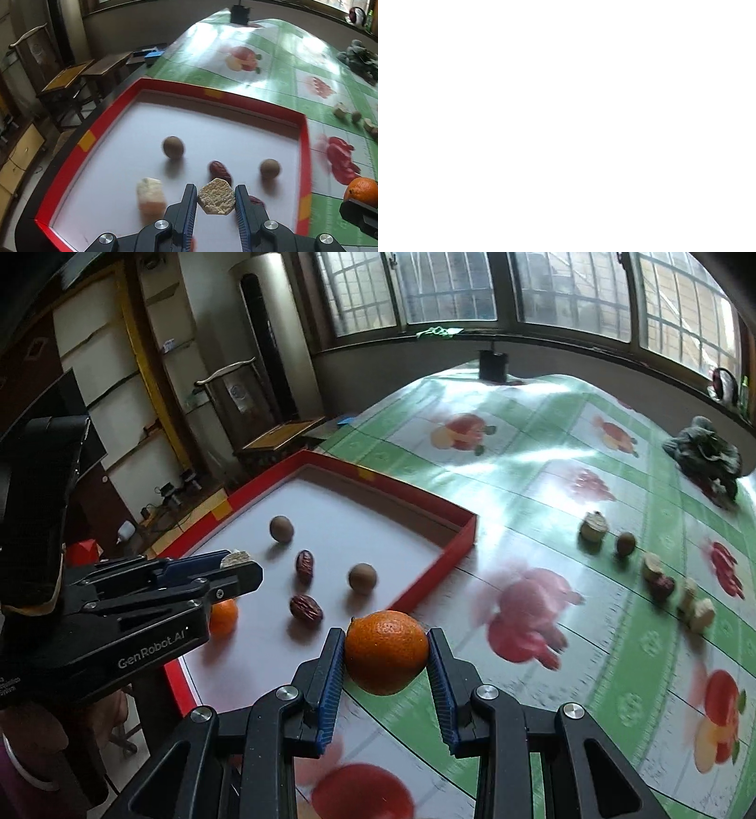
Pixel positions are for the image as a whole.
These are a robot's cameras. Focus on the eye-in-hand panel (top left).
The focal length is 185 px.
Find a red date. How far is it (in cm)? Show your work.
Position in the image: (219, 171)
Edges: (208, 167), (231, 175)
Apparent size = √((231 − 208)² + (175 − 167)²) = 24 px
Physical size ≈ 2.5 cm
Depth = focal length × physical size / apparent size = 185 × 2.5 / 24 = 19.3 cm
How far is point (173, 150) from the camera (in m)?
0.191
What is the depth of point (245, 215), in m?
0.090
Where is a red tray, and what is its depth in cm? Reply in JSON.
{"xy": [217, 92], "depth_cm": 25.4}
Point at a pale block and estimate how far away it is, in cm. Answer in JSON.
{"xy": [151, 200], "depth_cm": 14.9}
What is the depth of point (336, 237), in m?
0.153
